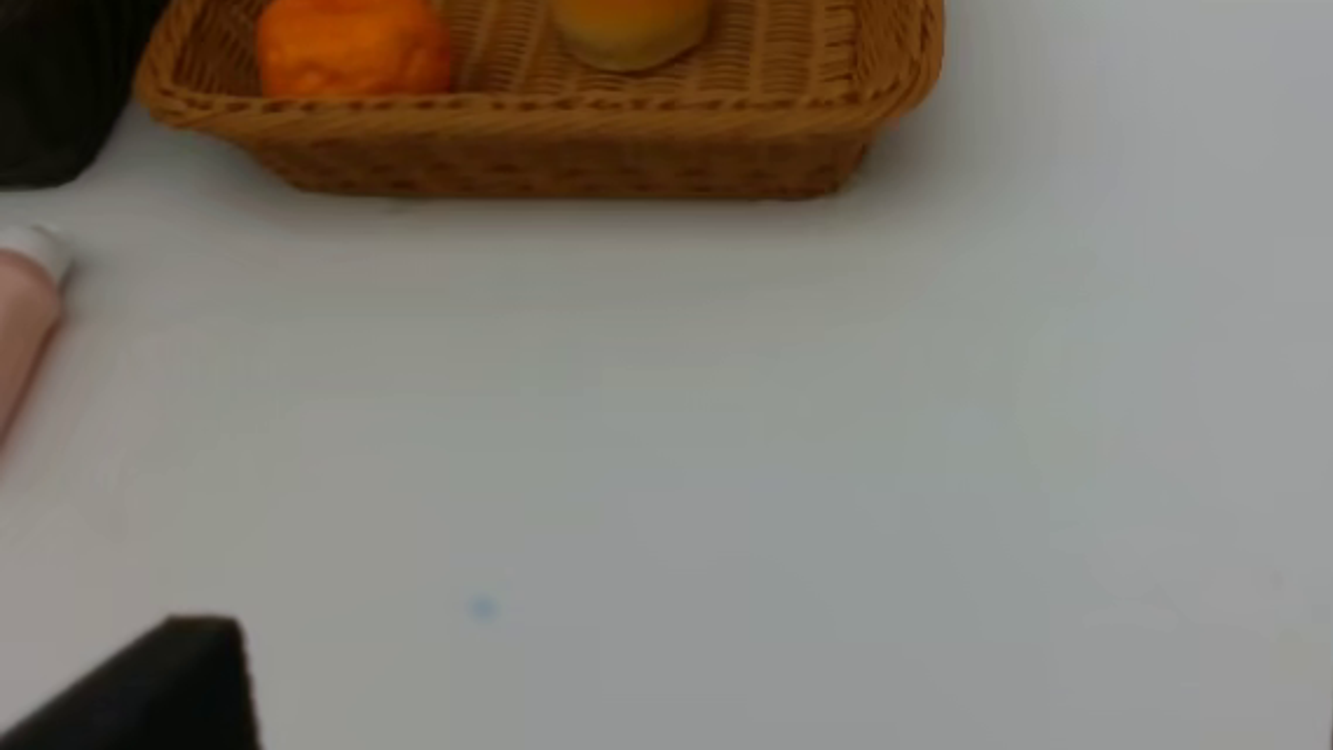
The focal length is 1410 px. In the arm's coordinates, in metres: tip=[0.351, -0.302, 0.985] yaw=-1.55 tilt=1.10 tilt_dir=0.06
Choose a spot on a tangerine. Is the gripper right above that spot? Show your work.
Tangerine: pixel (352, 36)
Spot straight below the gripper: below the image
Error right in the image: about -0.162 m
Error up in the image: about 0.360 m
Image right, in the arm's axes = (cos(yaw), sin(yaw)) = (cos(-1.55), sin(-1.55)) = (0.021, -1.000)
Image up, in the arm's axes = (-sin(yaw), cos(yaw)) = (1.000, 0.021)
Move = error right * image right + error up * image up = -0.162 * (0.021, -1.000) + 0.360 * (1.000, 0.021) = (0.357, 0.170) m
New position = tip + move = (0.351, -0.302) + (0.357, 0.170) = (0.708, -0.132) m
Distance to move = sqrt(0.357^2 + 0.170^2) = 0.395 m
Lined up (within 0.02 m)? 0.395 >= 0.02, so no
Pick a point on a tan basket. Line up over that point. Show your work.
Tan basket: pixel (539, 151)
Spot straight below the gripper: below the image
Error right in the image: about -0.095 m
Error up in the image: about 0.325 m
Image right, in the arm's axes = (cos(yaw), sin(yaw)) = (cos(-1.55), sin(-1.55)) = (0.021, -1.000)
Image up, in the arm's axes = (-sin(yaw), cos(yaw)) = (1.000, 0.021)
Move = error right * image right + error up * image up = -0.095 * (0.021, -1.000) + 0.325 * (1.000, 0.021) = (0.323, 0.102) m
New position = tip + move = (0.351, -0.302) + (0.323, 0.102) = (0.674, -0.200) m
Distance to move = sqrt(0.323^2 + 0.102^2) = 0.339 m
Lined up already (within 0.02 m)? 0.339 >= 0.02, so no
